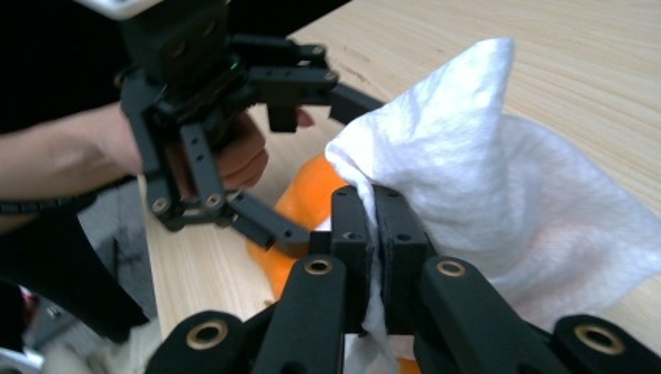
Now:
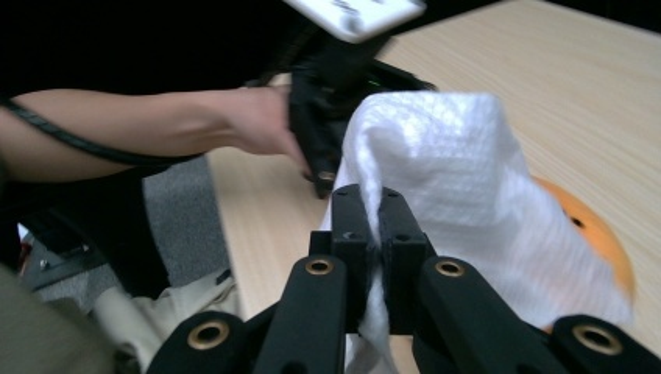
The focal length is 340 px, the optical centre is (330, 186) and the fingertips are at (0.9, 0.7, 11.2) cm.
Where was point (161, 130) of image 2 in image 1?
[39, 170]
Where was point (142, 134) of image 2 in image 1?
[21, 179]
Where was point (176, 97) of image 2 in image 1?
[45, 129]
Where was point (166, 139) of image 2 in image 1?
[50, 179]
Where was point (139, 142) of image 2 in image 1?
[21, 189]
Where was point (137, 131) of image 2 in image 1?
[14, 176]
